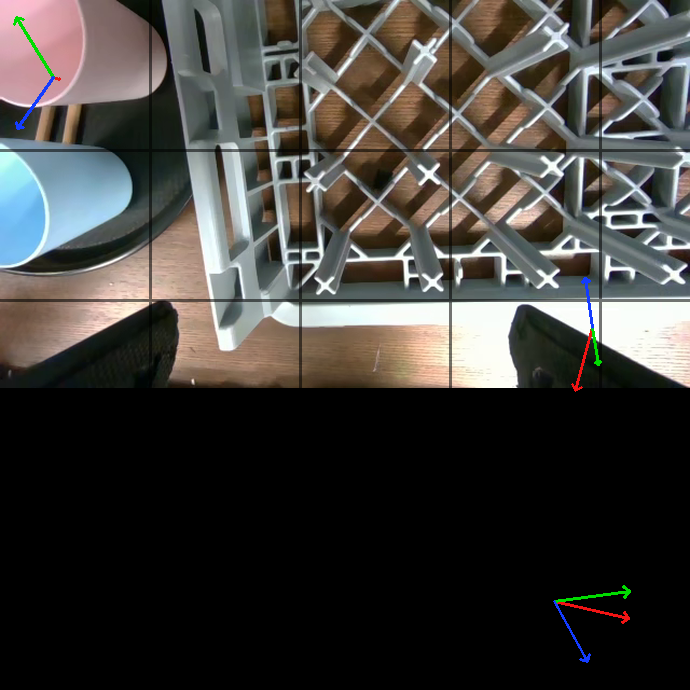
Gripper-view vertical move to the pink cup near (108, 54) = up
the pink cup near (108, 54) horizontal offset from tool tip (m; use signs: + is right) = -0.127
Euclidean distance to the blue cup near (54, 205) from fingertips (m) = 0.196
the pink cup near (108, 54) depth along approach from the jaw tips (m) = 0.129
